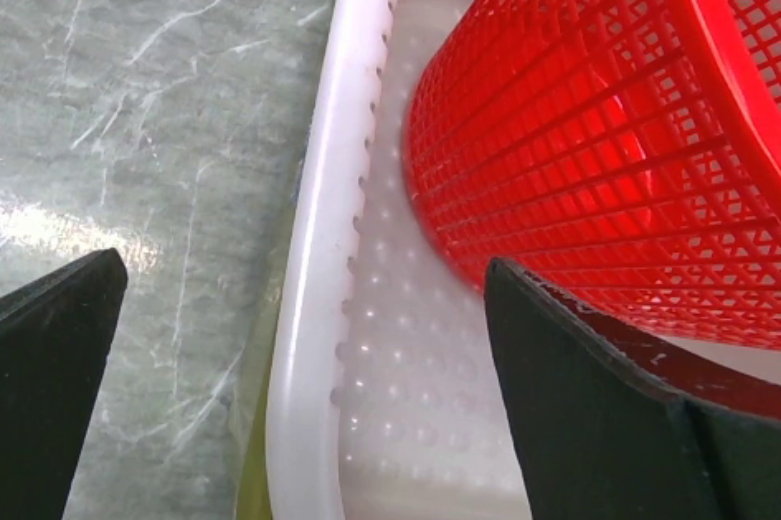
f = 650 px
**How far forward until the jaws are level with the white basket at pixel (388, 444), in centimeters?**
Measured along the approach axis, the fingertips are short of the white basket at pixel (388, 444) by 2.6 centimeters.

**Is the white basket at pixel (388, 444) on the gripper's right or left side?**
In the photo, the white basket at pixel (388, 444) is found to the right of the gripper.

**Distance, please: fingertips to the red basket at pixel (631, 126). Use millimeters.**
From the fingertips, the distance to the red basket at pixel (631, 126) comes to 96 millimeters.

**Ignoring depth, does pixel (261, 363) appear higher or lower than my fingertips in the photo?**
Pixel (261, 363) is lower in the photo.

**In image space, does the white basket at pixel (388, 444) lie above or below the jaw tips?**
In the frame, the white basket at pixel (388, 444) is below the jaw tips.

